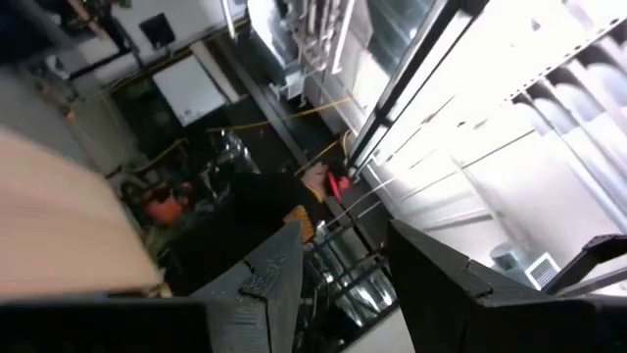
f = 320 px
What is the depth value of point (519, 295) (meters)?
Around 0.057 meters.
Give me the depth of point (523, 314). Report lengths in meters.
Depth: 0.046 meters.
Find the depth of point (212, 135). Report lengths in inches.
204.8 inches or so.
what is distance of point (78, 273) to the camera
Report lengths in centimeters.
30.9 centimeters or so.
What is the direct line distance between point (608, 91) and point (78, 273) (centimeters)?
That's roughly 184.8 centimeters.
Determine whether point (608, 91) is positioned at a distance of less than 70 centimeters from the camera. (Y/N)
N
